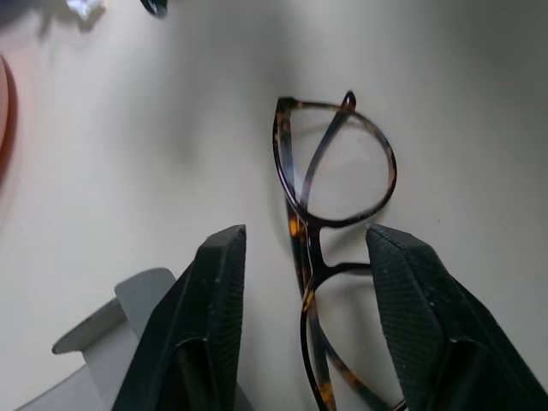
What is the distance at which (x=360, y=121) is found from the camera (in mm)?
142

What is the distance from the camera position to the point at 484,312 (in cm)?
6.5

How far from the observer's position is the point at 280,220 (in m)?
0.148

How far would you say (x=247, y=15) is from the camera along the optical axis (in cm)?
17.5

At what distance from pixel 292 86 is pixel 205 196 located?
6.6 cm

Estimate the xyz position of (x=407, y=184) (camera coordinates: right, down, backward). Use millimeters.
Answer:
(50, -9, -130)

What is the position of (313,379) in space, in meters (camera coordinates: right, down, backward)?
(0.015, 0.067, -0.131)

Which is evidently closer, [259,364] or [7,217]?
[259,364]

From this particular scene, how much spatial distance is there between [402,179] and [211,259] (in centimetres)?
8.6

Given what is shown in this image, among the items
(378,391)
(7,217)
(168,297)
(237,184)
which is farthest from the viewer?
(7,217)

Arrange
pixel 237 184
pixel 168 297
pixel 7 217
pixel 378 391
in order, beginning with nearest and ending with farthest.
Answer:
pixel 168 297, pixel 378 391, pixel 237 184, pixel 7 217

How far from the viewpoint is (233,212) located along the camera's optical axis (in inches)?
6.22

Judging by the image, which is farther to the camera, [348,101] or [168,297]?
[348,101]

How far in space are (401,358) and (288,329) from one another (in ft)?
0.216

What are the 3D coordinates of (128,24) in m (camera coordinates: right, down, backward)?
(-0.093, -0.116, -0.212)

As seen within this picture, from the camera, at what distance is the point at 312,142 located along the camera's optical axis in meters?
0.148

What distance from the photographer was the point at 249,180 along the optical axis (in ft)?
0.516

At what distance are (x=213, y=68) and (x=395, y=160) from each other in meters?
0.107

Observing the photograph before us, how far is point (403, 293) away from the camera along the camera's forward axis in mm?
76

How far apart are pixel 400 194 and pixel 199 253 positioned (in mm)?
84

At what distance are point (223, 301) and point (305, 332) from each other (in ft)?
0.243

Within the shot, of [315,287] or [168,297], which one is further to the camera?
[315,287]

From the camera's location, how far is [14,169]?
23.6 cm
